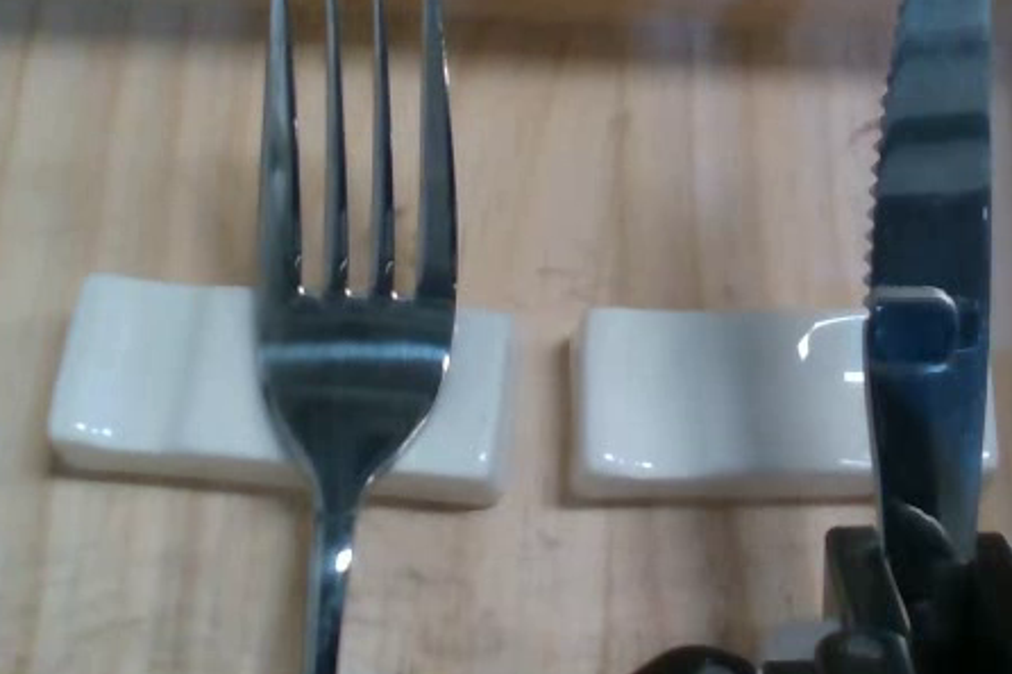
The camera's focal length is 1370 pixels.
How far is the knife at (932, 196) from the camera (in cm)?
16.5
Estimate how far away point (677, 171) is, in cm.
26.8
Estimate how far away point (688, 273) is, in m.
0.262
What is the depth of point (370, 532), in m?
0.240
